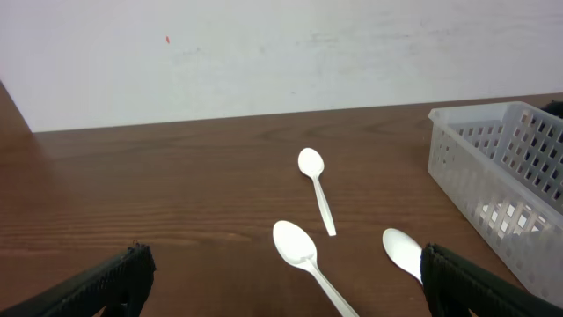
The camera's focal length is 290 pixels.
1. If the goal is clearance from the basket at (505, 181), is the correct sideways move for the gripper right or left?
Left
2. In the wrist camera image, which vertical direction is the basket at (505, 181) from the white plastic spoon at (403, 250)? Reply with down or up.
Up
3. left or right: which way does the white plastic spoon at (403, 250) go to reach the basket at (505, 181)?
Right
